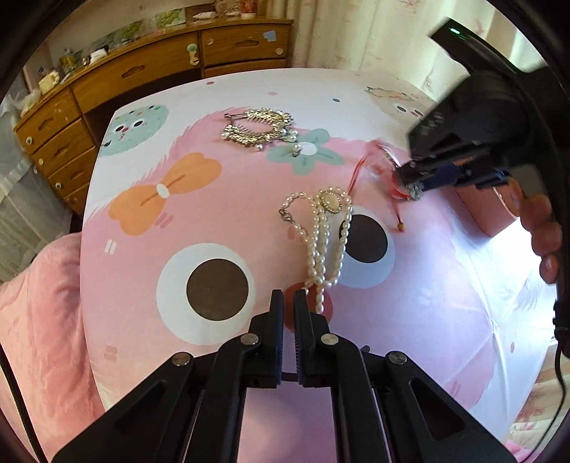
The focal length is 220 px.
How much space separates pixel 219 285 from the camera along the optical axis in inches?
5.32

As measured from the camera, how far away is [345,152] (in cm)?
20.3

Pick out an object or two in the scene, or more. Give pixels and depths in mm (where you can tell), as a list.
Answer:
- pearl necklace (321, 242)
- cartoon-print tablecloth (221, 89): 255 mm

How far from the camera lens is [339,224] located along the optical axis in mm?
163

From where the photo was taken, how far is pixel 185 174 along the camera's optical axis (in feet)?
0.574

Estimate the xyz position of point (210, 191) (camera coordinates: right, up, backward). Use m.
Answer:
(-0.059, 0.041, -0.168)

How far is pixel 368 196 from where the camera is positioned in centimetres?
17.9

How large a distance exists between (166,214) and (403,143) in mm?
275

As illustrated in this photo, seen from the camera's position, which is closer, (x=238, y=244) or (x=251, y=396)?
(x=251, y=396)

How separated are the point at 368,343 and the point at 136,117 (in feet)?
1.222

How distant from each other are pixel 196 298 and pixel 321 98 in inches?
11.49

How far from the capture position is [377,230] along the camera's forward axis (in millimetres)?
163

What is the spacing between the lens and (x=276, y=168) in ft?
0.602

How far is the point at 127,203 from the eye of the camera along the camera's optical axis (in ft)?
0.516

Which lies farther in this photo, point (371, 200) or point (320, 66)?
point (320, 66)

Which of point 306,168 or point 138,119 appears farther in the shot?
point 138,119

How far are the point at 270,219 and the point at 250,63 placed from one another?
32.04 inches

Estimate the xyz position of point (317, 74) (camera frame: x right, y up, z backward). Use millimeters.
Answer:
(61, 304, -310)
